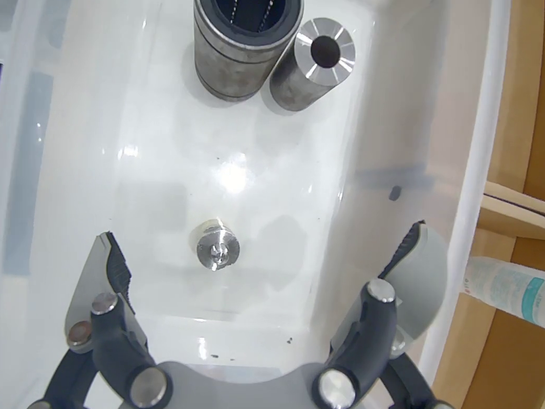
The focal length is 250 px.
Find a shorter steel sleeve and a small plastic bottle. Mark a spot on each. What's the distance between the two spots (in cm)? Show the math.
Shorter steel sleeve: pixel (319, 58), depth ≈ 14.3 cm
Small plastic bottle: pixel (496, 284), depth ≈ 18.8 cm
Difference in the image plane ≈ 21.7 cm
Depth difference = 18.8 − 14.3 = 4.5 cm
Total distance = √(difference in the image plane² + depth difference²) = √(21.7² + 4.5²) = 22.2 cm
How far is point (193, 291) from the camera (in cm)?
19.3
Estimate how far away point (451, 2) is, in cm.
13.0
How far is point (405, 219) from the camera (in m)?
0.145
